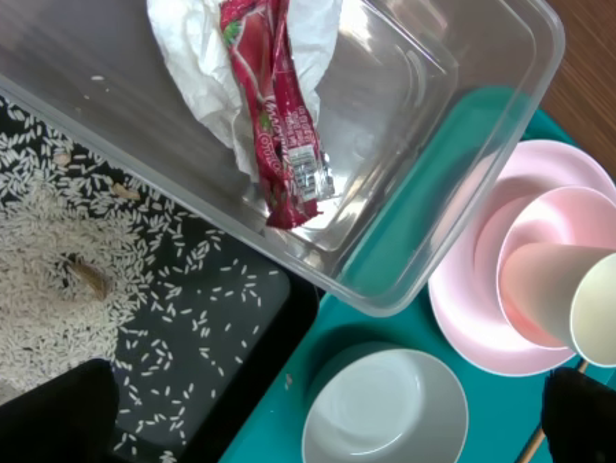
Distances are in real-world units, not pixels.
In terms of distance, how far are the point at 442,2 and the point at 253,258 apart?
0.204 metres

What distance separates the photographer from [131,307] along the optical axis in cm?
29.5

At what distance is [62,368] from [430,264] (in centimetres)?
23.8

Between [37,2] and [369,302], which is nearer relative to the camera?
[369,302]

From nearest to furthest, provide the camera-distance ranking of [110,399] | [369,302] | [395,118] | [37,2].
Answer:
1. [110,399]
2. [369,302]
3. [37,2]
4. [395,118]

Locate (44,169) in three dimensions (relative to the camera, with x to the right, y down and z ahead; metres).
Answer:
(-0.157, -0.037, 0.273)

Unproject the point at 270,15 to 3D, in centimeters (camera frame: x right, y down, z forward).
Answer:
(-2.0, -11.6, 24.0)

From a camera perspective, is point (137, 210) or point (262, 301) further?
point (262, 301)

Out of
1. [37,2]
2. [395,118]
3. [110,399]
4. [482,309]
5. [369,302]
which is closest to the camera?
[110,399]

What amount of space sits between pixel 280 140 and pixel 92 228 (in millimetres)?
131

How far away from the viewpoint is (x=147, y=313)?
0.977ft

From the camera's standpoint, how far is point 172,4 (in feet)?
0.795

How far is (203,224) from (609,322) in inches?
10.58

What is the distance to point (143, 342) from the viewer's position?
0.300 meters

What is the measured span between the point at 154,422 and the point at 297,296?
0.422 feet

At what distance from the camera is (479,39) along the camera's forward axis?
10.85 inches

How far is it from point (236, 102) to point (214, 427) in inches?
8.64

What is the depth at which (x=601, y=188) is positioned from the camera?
1.150 ft

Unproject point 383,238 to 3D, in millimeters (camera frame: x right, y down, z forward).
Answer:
(53, 5, 308)

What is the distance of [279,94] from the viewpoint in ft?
0.818

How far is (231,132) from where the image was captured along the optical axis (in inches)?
10.56

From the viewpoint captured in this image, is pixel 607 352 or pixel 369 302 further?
pixel 607 352

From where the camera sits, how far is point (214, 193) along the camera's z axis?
0.976 ft
